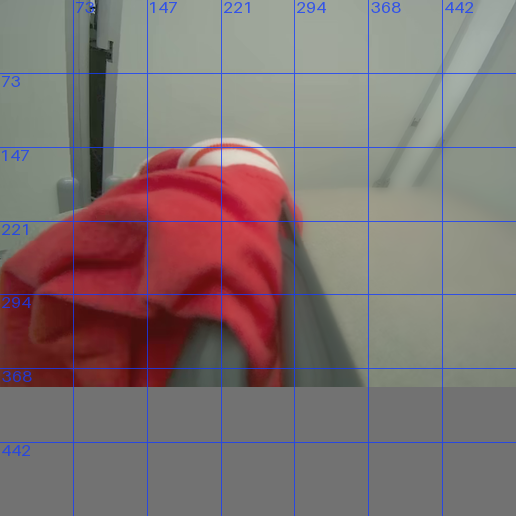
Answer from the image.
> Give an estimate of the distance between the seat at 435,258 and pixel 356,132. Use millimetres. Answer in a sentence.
Between the seat at 435,258 and pixel 356,132, the distance is 617 mm.
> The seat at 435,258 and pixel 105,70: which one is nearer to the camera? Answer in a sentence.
Of the seat at 435,258 and pixel 105,70, the shallower in depth is the seat at 435,258.
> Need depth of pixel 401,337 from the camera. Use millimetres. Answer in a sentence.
The distance from the camera to pixel 401,337 comes out to 221 mm.
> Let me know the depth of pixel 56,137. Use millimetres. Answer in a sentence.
The camera is separated from pixel 56,137 by 463 mm.
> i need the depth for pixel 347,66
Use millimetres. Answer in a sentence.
From where the picture was taken, pixel 347,66 is about 700 mm away.
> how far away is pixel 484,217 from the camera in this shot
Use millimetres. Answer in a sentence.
From the lens, pixel 484,217 is about 523 mm away.
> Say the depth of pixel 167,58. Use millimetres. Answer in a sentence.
The distance from the camera to pixel 167,58 is 482 mm.
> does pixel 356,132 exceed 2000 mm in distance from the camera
no
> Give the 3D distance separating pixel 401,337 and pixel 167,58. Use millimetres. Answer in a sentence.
Measured in 3D, the distance from pixel 401,337 to pixel 167,58 is 542 mm.
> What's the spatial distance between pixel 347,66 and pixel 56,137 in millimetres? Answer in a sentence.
Taking depth into account, pixel 347,66 and pixel 56,137 are 689 mm apart.
